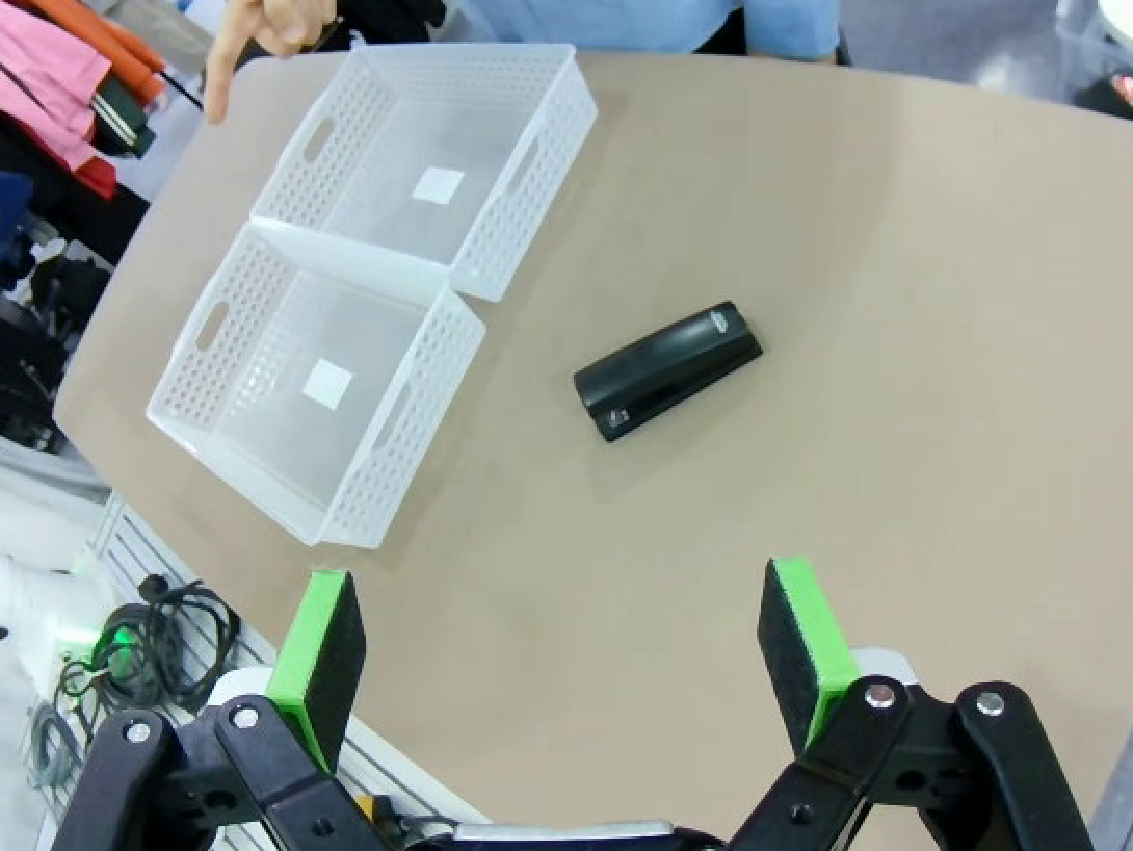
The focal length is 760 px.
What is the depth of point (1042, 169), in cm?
42.0
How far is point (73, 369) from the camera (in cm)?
91.5
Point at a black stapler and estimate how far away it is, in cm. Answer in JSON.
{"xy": [668, 369], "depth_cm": 45.7}
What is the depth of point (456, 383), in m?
0.573
